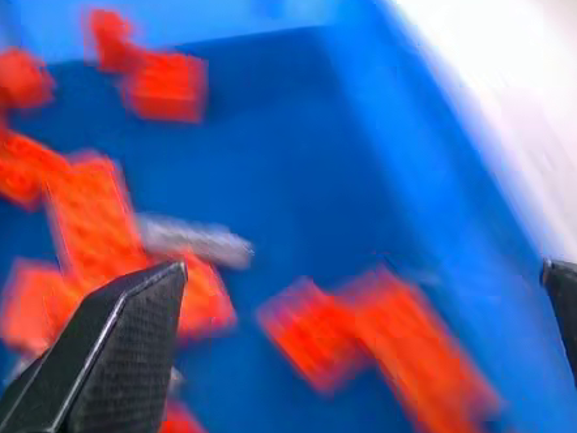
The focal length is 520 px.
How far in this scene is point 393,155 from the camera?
24.0 centimetres

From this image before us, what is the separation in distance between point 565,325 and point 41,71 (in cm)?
25.0

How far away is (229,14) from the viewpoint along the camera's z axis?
0.903ft

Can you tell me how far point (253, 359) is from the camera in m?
0.188

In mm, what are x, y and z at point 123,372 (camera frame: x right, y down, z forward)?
(-23, 21, 70)

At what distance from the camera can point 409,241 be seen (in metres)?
0.222

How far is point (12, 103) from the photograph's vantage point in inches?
9.53

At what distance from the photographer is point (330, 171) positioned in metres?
0.240

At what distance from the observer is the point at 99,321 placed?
6.9 cm

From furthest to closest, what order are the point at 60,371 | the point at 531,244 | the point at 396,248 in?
the point at 396,248, the point at 531,244, the point at 60,371

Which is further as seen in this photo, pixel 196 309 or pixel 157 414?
pixel 196 309

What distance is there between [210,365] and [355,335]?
5.4cm

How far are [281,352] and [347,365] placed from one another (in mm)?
25

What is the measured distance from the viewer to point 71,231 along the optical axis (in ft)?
0.655

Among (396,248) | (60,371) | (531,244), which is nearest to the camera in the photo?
(60,371)

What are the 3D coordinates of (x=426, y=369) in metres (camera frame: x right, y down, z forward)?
(0.047, 0.052, 0.173)

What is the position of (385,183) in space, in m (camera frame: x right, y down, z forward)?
(0.045, -0.015, 0.239)

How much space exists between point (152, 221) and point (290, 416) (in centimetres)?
9.5

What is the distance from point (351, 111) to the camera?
26.1cm

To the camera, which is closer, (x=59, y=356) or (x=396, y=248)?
(x=59, y=356)

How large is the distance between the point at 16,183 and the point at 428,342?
17.5cm

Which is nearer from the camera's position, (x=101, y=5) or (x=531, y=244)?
(x=531, y=244)

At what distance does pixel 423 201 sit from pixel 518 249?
0.062m
